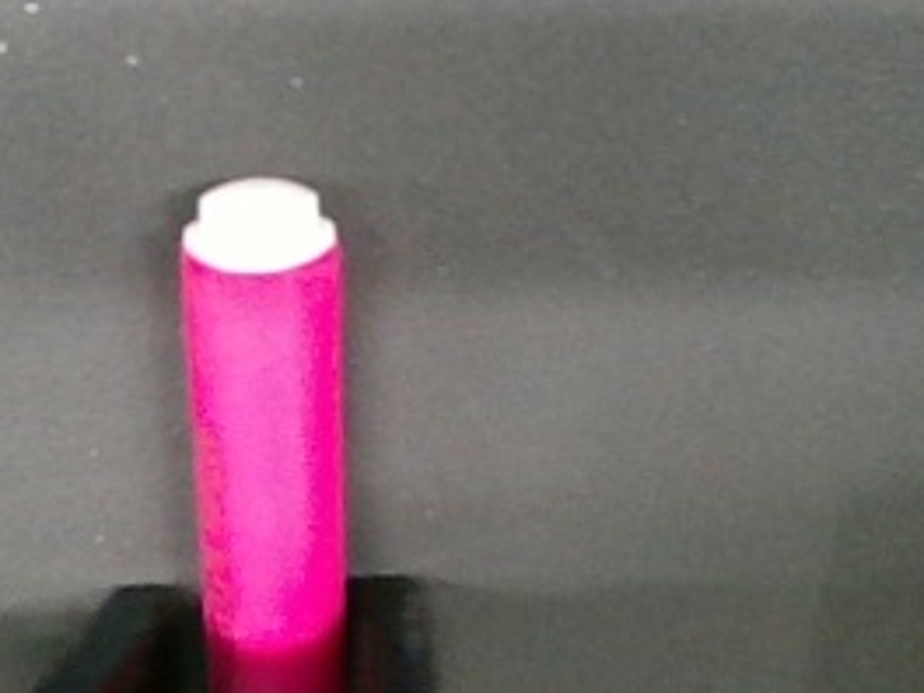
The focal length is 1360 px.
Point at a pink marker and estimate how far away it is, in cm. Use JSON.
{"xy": [257, 246], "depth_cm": 12.6}
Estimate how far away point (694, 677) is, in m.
0.16
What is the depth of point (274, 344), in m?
0.13
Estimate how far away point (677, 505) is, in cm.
15.5
